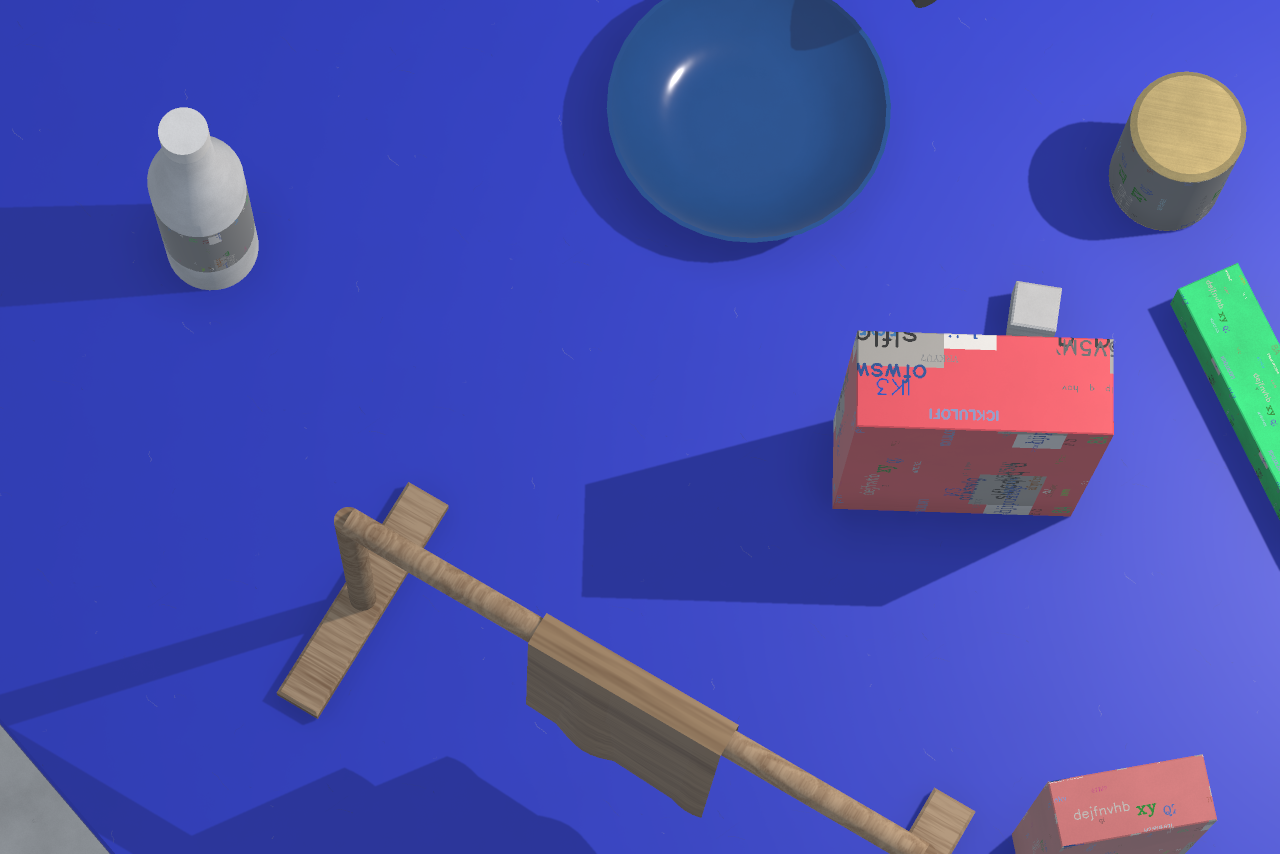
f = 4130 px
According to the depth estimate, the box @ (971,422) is 2.5 metres from the camera.
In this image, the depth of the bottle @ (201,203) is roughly 2.5 metres.
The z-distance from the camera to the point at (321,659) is 2.6 metres.
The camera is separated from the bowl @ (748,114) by 2.7 metres.
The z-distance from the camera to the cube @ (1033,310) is 2.7 metres.
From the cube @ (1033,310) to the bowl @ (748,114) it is 0.2 metres.
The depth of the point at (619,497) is 2.7 metres.
